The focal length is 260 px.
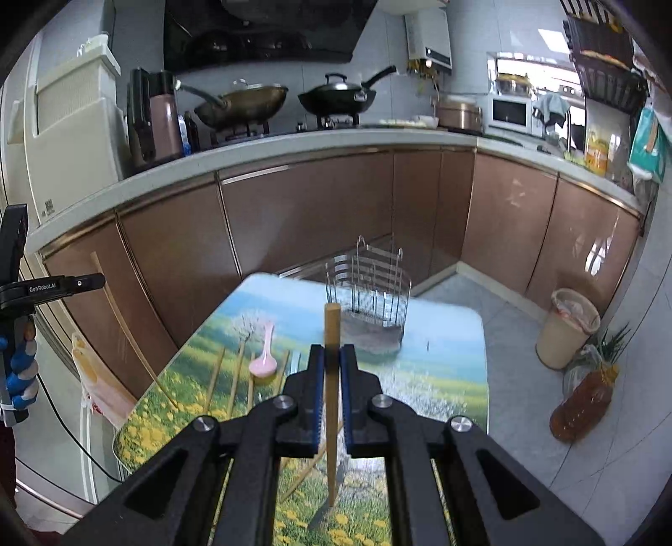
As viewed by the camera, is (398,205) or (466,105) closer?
(398,205)

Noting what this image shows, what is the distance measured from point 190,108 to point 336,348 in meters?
1.151

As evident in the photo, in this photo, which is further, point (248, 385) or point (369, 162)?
point (369, 162)

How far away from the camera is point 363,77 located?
1.082m

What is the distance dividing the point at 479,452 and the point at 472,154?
52.49 inches

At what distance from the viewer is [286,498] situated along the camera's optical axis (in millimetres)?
248

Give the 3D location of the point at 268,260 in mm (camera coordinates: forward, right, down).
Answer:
(704, -180, -64)

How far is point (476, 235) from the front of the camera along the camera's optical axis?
3.985 ft

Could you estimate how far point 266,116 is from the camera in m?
0.703

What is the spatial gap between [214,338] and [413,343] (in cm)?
40.4

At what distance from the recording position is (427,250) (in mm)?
1132

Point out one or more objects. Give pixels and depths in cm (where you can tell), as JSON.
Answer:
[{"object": "wire utensil basket", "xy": [370, 294]}, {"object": "table", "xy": [441, 378], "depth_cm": 39.2}, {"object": "lined bin", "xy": [567, 328]}, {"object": "pink spoon", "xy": [263, 361], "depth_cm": 42.7}]

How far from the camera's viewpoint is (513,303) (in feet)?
3.737

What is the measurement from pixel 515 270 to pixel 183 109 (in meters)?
1.706

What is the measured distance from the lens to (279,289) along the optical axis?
0.625 meters

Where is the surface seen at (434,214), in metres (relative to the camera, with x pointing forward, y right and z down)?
(1.038, 0.444, -0.298)

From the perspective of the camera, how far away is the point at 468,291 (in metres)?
1.280

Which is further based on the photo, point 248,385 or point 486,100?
point 486,100
